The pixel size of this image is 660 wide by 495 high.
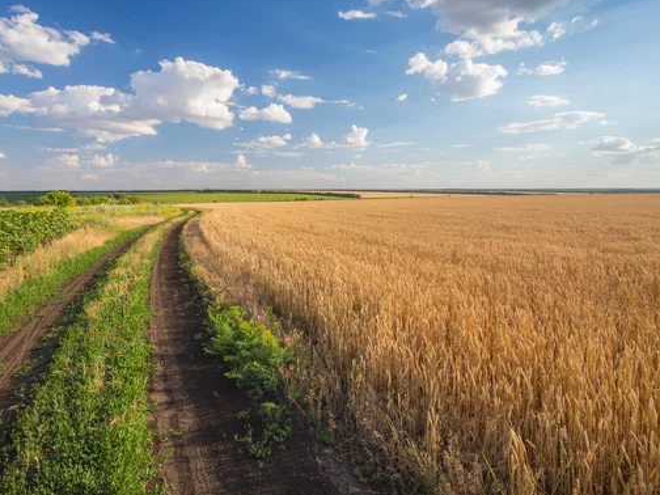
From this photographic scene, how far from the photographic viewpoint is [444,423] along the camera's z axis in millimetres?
3707

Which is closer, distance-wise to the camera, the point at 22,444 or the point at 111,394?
the point at 22,444

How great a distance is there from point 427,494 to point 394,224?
27402 millimetres

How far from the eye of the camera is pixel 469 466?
3.39 metres

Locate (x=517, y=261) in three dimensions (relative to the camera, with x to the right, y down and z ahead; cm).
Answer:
(580, 43, 1128)

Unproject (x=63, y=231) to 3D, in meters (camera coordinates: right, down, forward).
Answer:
(-16.43, -1.00, 20.55)

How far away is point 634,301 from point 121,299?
37.9 feet

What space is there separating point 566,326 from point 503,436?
9.21 ft

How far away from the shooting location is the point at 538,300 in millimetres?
6896

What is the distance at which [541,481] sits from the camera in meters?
3.12

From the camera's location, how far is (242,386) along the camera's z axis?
207 inches

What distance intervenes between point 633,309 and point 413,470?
17.6 ft

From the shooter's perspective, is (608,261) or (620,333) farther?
(608,261)

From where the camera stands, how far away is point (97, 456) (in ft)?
11.5

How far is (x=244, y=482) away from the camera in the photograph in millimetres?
3470

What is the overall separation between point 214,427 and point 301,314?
3.36 meters

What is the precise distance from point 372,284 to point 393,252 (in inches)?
247

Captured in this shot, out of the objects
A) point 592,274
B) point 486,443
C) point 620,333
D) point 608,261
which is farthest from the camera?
point 608,261

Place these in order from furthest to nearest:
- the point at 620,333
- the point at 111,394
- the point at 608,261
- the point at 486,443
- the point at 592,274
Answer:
the point at 608,261 → the point at 592,274 → the point at 620,333 → the point at 111,394 → the point at 486,443

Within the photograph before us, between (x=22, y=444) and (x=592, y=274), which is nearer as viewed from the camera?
(x=22, y=444)

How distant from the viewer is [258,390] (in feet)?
16.3

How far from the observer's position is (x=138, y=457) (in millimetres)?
3549

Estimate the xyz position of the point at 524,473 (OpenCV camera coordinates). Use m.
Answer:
(1.49, 1.74, 2.83)
